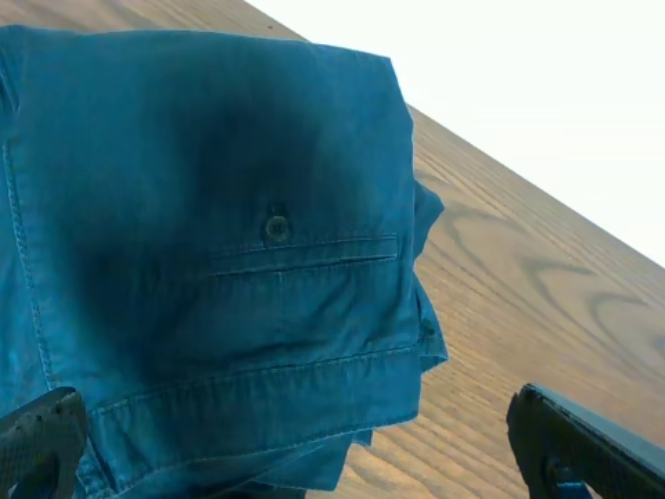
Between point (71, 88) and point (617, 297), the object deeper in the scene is point (617, 297).
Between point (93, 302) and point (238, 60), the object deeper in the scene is point (238, 60).
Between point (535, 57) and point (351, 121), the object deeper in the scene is point (535, 57).
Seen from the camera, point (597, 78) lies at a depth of 40.9 cm.
